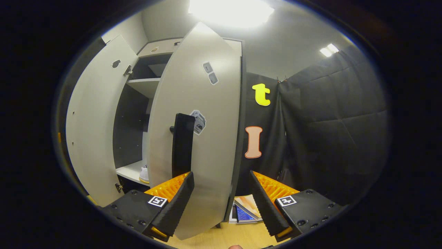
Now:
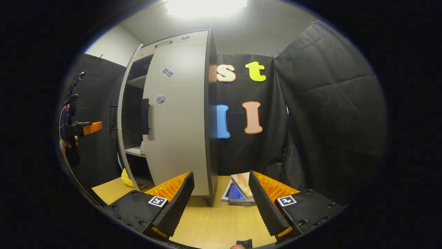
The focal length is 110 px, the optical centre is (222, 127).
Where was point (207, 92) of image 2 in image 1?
[242, 125]
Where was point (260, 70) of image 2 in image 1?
[266, 94]
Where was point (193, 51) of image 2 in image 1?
[228, 65]
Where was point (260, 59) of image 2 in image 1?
[266, 81]
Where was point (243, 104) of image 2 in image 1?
[247, 128]
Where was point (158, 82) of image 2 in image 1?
[179, 96]
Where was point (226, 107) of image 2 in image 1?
hidden
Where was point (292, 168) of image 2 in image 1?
hidden
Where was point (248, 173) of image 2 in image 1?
[249, 199]
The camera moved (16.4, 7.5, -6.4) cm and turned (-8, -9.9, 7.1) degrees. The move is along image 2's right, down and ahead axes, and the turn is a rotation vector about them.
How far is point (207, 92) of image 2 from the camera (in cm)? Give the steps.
Match in image 1: (242, 125)
Lens distortion: too large to triangulate
Depth ≈ 36.8 cm
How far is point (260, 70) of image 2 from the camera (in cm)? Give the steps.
Match in image 1: (266, 94)
Lens distortion: too large to triangulate
Depth ≈ 93.0 cm
